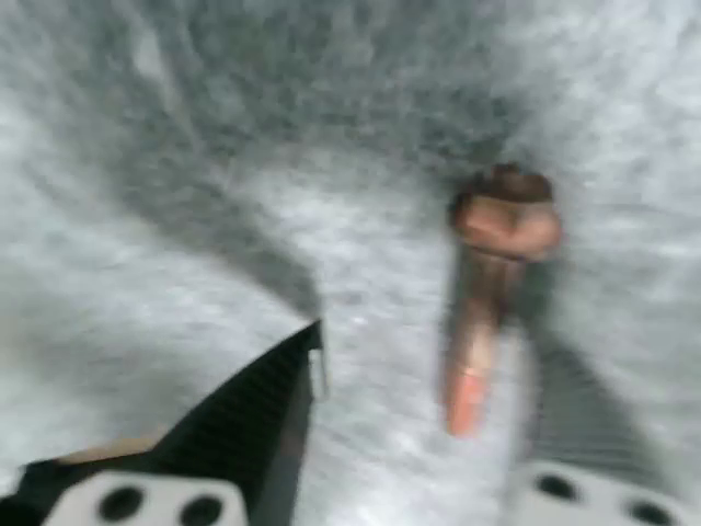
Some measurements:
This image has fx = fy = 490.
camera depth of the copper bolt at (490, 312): 11.7 cm.
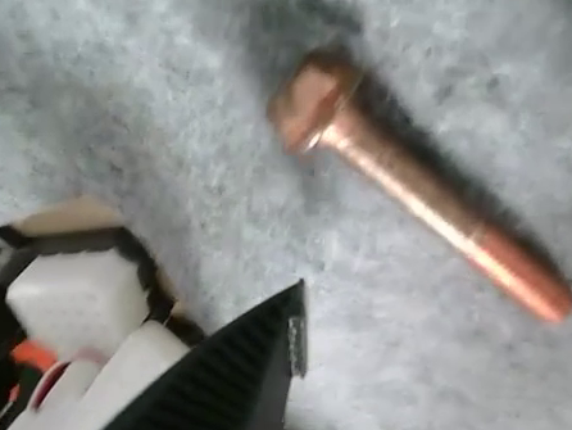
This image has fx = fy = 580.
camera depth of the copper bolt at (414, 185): 11.1 cm.
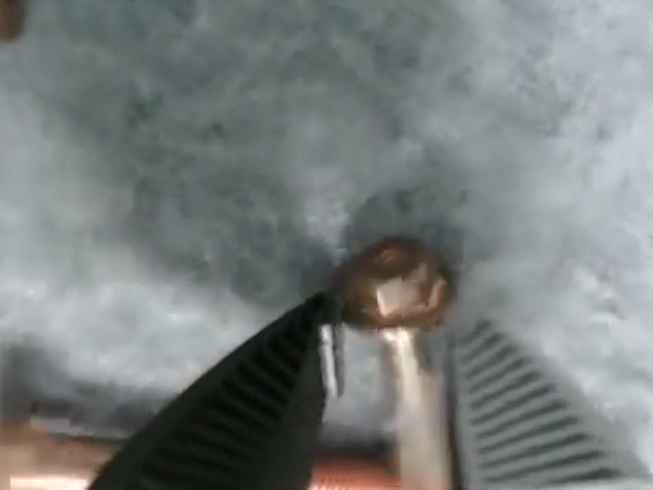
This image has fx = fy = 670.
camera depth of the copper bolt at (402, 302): 11.1 cm.
